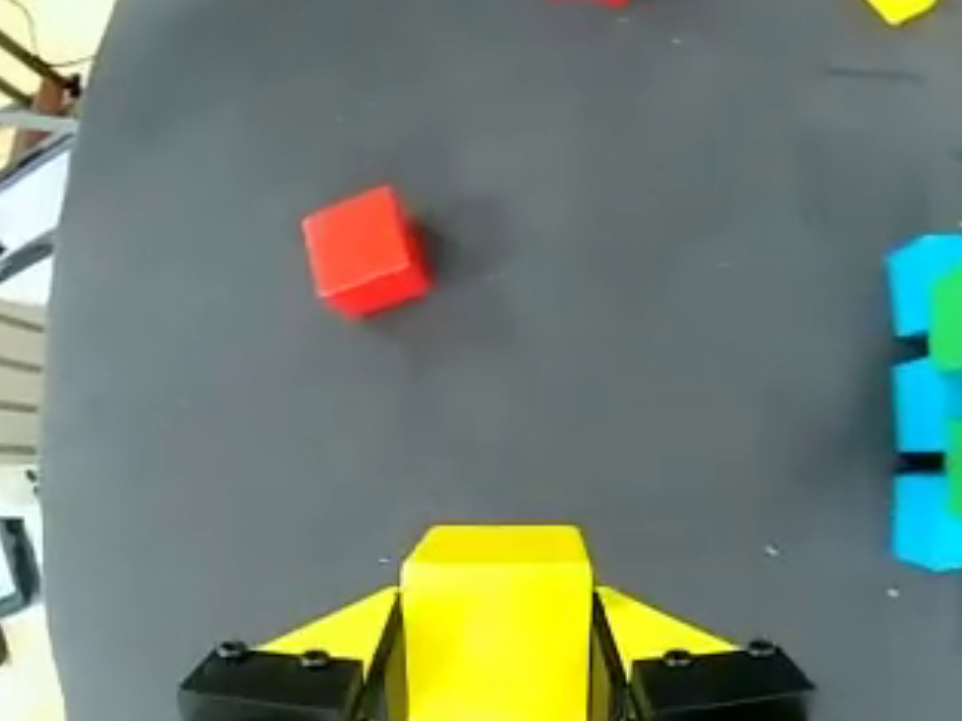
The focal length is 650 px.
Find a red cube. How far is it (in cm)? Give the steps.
Position in the image: (368, 264)
Opposite edges: (312, 273), (416, 236)
Apparent span = √((416 - 312)² + (273 - 236)²) = 110 px
Actual span ≈ 3.5 cm
Distance = focal length · actual span / apparent span = 650 · 3.5 / 110 = 20.7 cm
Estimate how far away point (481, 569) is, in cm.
9.8
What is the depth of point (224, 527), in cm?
21.9
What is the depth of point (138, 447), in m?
0.228
